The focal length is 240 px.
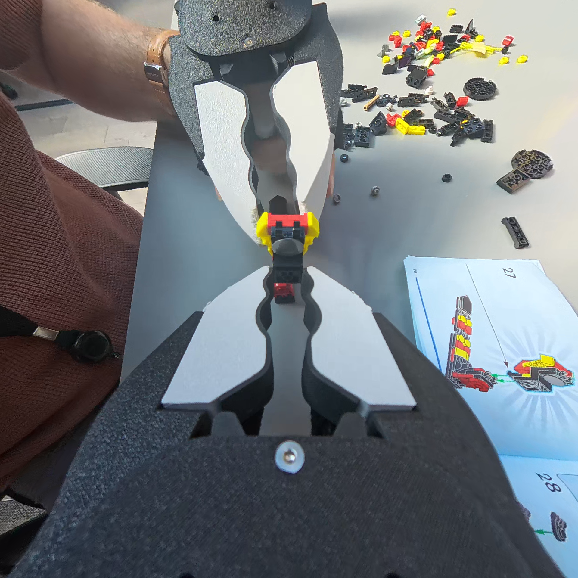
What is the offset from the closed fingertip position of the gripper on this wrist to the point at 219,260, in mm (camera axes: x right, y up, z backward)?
(-61, 15, -73)

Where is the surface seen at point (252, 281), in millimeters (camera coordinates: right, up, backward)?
(-17, 3, -112)

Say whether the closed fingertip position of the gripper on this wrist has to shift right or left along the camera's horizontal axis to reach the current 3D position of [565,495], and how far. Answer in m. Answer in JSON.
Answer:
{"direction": "right", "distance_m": 0.144}

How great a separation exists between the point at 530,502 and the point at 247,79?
0.909 ft

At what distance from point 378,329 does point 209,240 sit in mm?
184

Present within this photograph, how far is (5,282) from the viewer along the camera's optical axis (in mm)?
172

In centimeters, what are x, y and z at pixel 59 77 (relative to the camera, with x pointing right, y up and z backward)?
(-24.3, 22.4, -25.6)

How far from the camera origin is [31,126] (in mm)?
1505

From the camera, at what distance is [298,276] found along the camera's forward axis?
0.133 m

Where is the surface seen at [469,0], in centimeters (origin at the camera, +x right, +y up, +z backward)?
(25.4, 40.5, -34.0)

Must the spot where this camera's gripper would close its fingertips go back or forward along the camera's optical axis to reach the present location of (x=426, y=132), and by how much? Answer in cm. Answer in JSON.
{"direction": "forward", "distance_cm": 11.0}

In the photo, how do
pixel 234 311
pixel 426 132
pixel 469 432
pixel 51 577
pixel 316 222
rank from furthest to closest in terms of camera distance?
pixel 426 132, pixel 316 222, pixel 234 311, pixel 469 432, pixel 51 577

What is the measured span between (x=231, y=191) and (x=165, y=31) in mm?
189

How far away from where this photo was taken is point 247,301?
9.9cm

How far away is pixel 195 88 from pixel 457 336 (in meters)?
0.218

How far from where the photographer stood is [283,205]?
0.226 m

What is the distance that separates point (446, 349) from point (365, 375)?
0.392ft

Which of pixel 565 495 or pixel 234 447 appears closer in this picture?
pixel 234 447

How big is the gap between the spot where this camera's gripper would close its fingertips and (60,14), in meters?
0.337

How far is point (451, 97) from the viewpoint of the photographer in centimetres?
26.1

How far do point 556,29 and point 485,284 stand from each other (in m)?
0.389

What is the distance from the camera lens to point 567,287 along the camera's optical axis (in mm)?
182

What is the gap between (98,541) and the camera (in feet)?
0.127

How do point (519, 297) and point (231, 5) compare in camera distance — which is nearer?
point (231, 5)

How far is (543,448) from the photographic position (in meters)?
0.142

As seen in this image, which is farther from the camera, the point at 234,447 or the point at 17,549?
the point at 17,549

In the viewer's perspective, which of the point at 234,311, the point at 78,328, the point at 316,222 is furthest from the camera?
the point at 78,328
